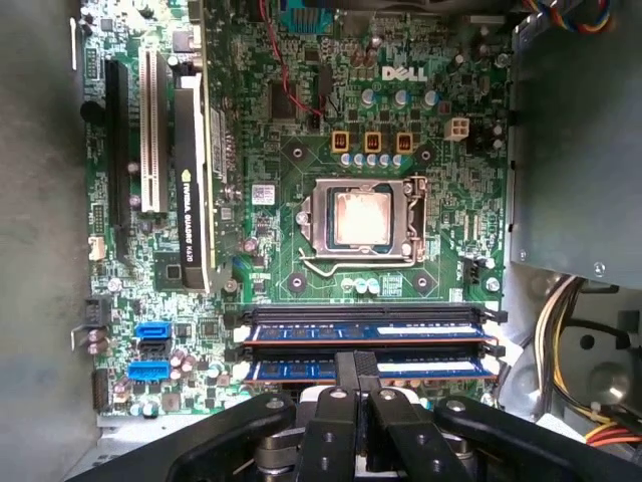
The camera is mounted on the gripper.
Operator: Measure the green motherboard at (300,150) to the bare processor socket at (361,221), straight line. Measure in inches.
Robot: About 2.1in, straight-line.
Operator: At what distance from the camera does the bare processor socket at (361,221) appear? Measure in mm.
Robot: 229mm or so.
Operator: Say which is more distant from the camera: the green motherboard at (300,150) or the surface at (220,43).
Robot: The green motherboard at (300,150) lies farther out.
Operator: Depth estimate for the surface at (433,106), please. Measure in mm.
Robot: About 231mm from the camera.
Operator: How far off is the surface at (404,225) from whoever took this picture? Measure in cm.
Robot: It's 23.1cm away.
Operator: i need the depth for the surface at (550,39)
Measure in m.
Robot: The camera is 0.209m from the surface at (550,39).
